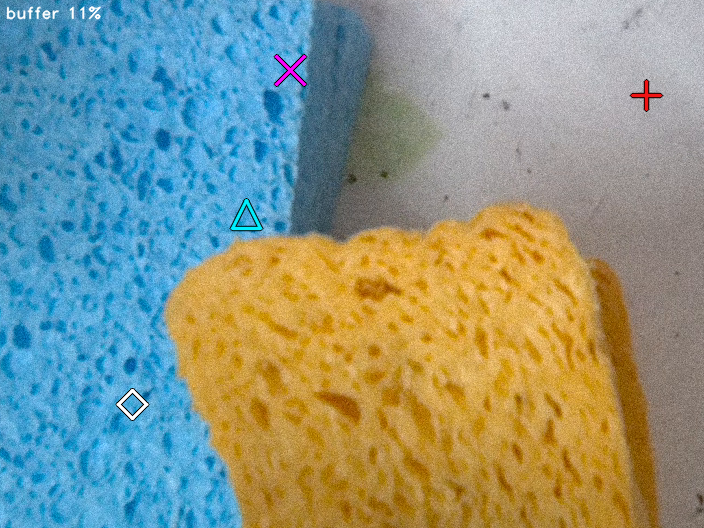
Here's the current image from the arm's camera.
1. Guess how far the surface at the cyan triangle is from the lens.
0.126 m.
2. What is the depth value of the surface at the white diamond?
0.132 m.
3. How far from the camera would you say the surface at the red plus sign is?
0.132 m.
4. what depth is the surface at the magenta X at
0.125 m.
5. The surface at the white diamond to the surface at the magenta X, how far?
0.065 m.
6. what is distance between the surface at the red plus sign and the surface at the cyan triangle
0.090 m.
